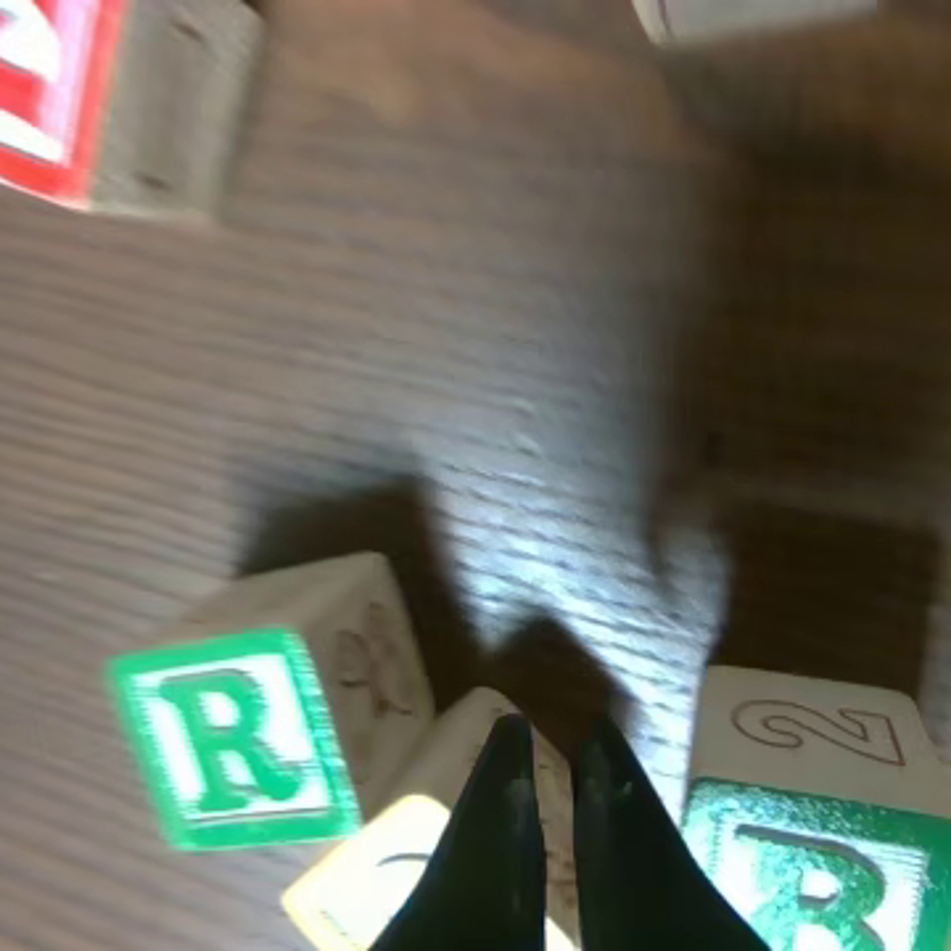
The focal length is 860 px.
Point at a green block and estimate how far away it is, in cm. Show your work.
Position in the image: (217, 698)
Edge pixels: (203, 643), (263, 843)
Span in the image = √((263 - 203)² + (843 - 643)²) = 209 px
Real span ≈ 2.8 cm
Distance from the camera = focal length × real span / span in the image = 860 × 2.8 / 209 = 11.5 cm
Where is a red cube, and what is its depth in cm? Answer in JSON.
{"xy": [72, 96], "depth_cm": 9.6}
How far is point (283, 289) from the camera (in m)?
0.128
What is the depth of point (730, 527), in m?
0.121
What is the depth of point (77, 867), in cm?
16.3
